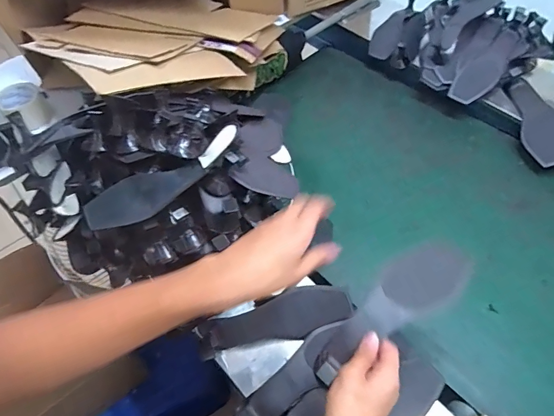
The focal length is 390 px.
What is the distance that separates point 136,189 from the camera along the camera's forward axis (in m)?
0.55

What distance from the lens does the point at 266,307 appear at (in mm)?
576

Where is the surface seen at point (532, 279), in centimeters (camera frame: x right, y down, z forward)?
(43.8, 12.3, 66.3)

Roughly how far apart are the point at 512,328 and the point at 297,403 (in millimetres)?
365

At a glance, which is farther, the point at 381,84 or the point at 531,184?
the point at 381,84

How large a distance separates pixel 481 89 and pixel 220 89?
57.5 centimetres

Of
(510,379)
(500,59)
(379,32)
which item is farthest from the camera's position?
(379,32)

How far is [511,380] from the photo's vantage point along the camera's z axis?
1.876 feet

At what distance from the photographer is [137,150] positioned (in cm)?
56.3

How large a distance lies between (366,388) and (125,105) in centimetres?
48.9

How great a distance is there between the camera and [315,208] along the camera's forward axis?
0.41 metres

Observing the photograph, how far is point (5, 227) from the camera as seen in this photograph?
1894 millimetres

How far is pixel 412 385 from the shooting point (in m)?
0.54

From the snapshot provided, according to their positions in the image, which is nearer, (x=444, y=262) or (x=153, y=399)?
(x=444, y=262)

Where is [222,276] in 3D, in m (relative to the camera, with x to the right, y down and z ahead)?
(-0.051, 0.063, 0.357)

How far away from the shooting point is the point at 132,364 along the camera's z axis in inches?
36.79

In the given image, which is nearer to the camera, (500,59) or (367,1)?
(500,59)

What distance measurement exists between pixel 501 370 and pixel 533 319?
0.11m

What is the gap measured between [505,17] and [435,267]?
24.66 inches

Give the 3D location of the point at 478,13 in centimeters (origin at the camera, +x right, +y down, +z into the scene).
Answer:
(46.0, -44.3, 88.1)

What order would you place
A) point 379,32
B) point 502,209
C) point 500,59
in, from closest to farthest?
point 502,209 < point 500,59 < point 379,32

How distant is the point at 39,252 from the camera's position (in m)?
0.88

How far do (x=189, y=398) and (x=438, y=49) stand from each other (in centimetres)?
106.4
